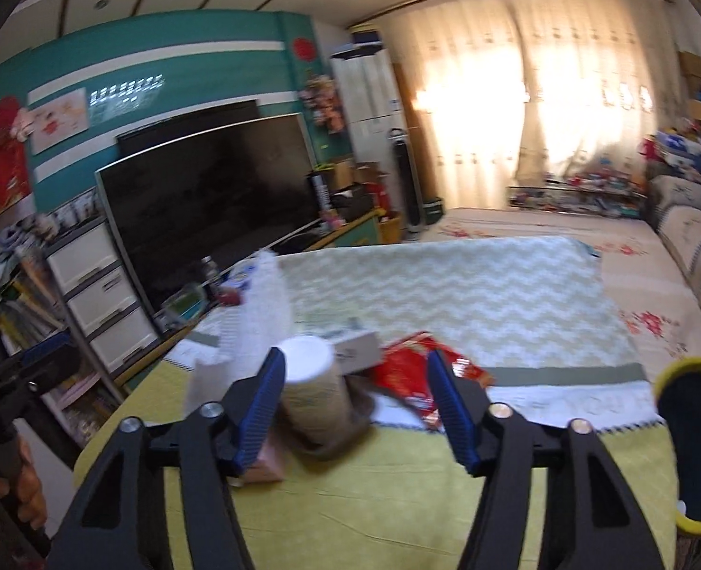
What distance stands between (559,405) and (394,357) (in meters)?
0.164

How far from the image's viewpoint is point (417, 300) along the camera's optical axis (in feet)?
1.233

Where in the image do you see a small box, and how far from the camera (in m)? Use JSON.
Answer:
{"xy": [358, 345], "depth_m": 0.244}

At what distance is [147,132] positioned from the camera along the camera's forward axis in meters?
1.250

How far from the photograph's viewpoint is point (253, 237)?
5.985 feet

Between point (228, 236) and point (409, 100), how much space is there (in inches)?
86.01

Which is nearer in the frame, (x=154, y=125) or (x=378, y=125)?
(x=154, y=125)

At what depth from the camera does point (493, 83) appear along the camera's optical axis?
1.958 meters

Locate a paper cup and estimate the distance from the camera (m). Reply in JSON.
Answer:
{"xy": [311, 388], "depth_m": 0.184}

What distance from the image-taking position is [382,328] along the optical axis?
1.124ft

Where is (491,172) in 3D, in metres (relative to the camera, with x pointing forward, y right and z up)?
(2.449, 1.364, 1.086)

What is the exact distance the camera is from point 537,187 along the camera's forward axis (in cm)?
209.8

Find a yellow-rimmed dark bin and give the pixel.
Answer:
(690, 445)

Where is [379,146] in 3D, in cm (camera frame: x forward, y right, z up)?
(243.4, 25.8, 125.8)

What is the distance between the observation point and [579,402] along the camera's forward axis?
6.85 inches

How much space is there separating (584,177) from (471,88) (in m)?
1.326

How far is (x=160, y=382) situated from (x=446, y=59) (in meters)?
3.087

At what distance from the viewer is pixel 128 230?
3.928 feet

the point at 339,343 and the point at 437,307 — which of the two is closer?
the point at 339,343

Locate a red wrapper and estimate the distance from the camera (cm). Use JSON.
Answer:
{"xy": [406, 374], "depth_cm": 25.1}

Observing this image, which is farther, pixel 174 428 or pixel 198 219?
pixel 198 219
